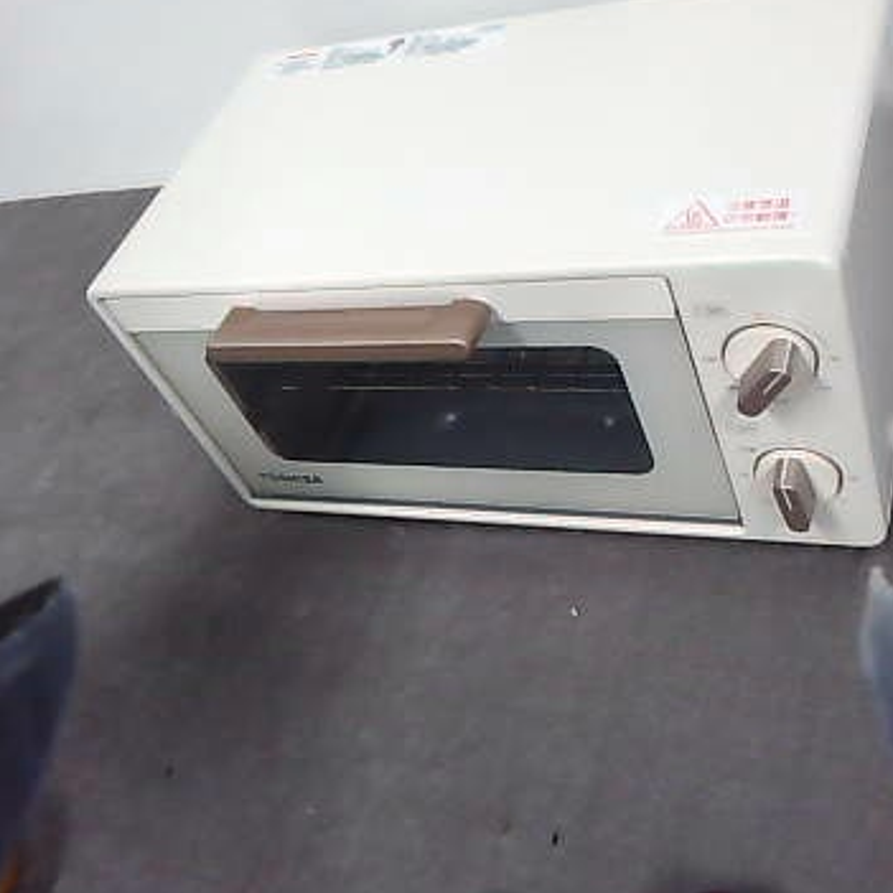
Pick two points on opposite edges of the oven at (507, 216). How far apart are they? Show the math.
Physical size ≈ 26.6 cm
Opposite edges: (487, 523), (520, 18)
Apparent size = √((520 - 487)² + (523 - 18)²) = 506 px
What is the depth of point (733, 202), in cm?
44.1
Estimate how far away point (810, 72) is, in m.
0.486
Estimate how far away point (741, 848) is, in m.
0.479
